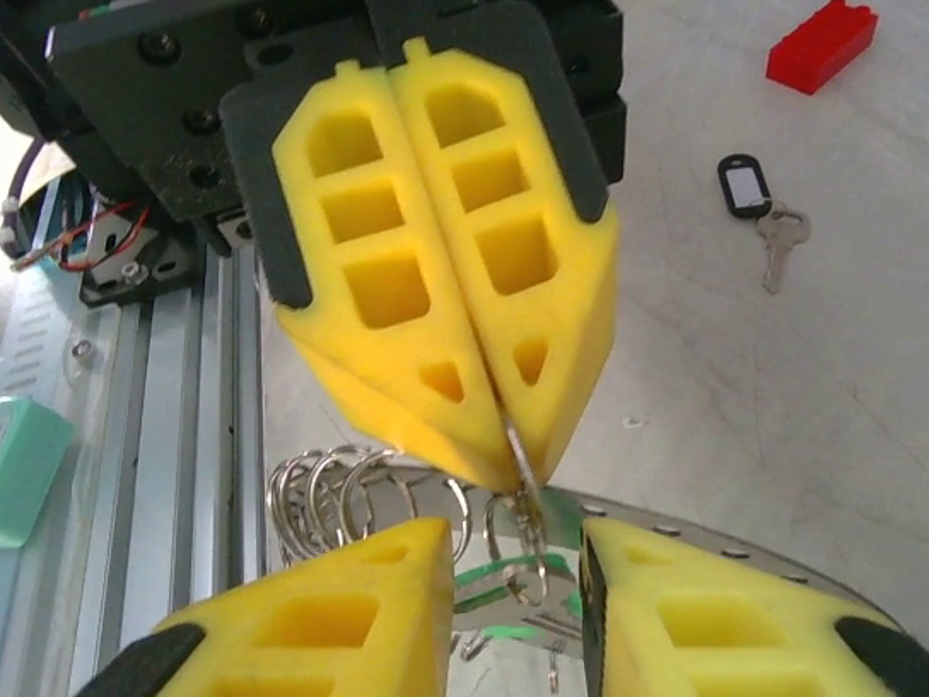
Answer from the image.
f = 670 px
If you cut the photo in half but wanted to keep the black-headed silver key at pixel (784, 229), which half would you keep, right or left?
right
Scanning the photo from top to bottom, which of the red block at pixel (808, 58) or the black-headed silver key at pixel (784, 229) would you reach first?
the red block
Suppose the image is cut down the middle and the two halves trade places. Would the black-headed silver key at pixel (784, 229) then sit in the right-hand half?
no
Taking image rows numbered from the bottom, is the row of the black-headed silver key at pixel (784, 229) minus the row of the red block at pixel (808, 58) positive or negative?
negative
